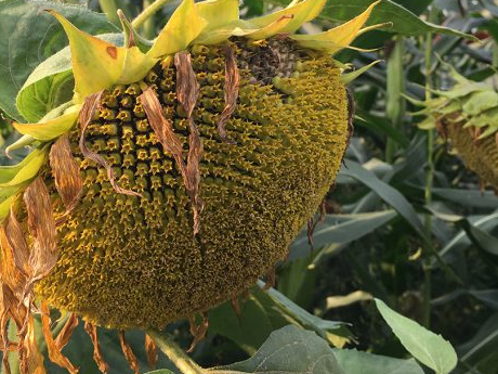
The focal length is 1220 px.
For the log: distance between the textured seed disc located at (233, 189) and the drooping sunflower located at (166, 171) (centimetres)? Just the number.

3.4

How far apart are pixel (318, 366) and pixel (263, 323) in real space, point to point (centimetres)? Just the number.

19.7

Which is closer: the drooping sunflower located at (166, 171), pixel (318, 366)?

drooping sunflower located at (166, 171)

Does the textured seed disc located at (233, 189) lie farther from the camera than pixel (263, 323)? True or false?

false

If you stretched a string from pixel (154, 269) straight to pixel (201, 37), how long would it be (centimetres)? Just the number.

11.6

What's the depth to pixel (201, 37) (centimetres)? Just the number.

59.4

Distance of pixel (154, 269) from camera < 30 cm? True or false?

false

